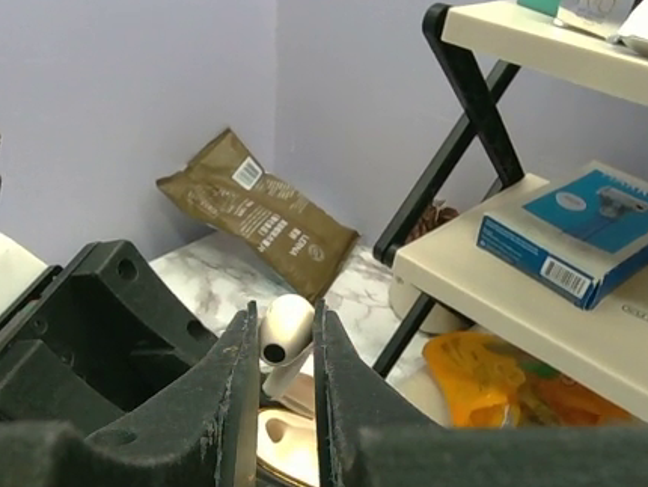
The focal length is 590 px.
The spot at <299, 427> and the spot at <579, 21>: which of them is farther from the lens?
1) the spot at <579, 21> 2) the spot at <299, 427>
1)
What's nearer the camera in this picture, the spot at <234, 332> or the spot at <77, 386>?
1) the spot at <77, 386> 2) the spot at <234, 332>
2)
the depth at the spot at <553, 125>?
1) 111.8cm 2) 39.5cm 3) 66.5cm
3)
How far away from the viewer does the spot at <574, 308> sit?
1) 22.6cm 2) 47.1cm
2)
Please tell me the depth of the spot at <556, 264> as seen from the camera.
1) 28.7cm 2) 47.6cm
2)
